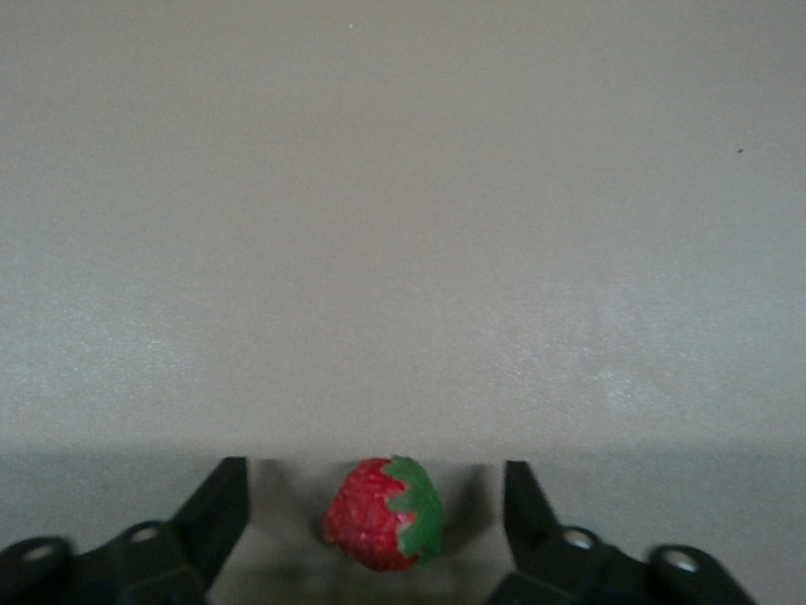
please estimate depth for the strawberry 12.7 cm
How wide does the hand have to open to take the strawberry? 3.2 cm
